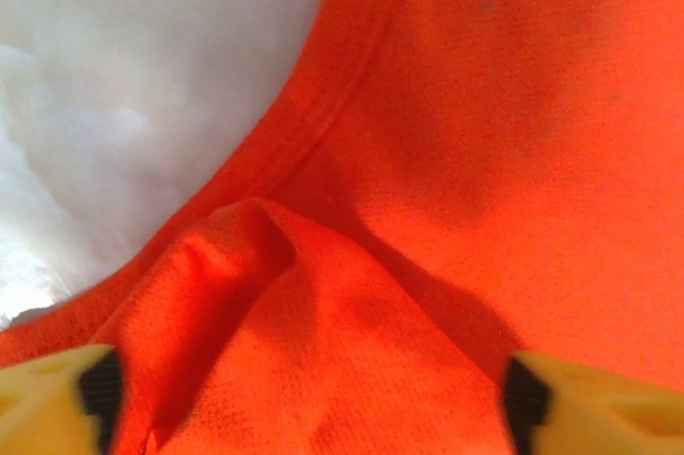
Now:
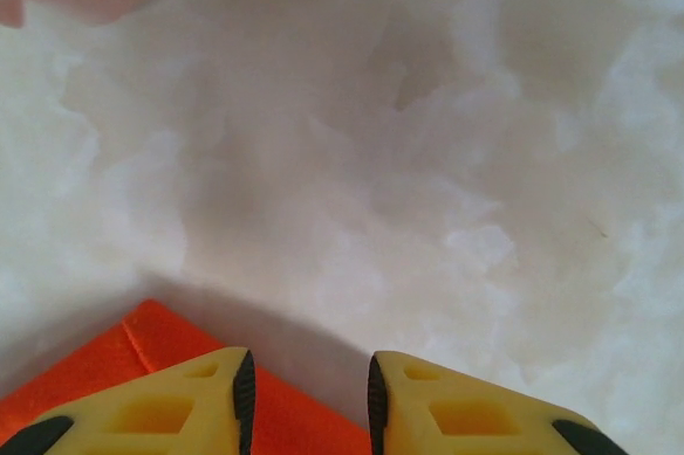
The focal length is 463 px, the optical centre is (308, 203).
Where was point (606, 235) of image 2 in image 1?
out of view
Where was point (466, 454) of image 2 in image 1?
on the gripper
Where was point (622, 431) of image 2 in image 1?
out of view
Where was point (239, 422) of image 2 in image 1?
on the gripper
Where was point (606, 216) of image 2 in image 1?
out of view
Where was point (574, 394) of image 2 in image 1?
out of view
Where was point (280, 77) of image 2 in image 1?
out of view
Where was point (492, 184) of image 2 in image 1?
out of view
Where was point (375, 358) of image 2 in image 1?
on the gripper
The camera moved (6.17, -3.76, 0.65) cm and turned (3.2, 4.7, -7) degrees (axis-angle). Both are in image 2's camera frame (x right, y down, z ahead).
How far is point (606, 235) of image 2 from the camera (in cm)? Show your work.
In image 1: out of view, so can't triangulate
Estimated depth ≈ 13.8 cm
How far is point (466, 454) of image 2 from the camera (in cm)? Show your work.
In image 1: it moves with the camera, so can't triangulate
Estimated depth ≈ 5.8 cm
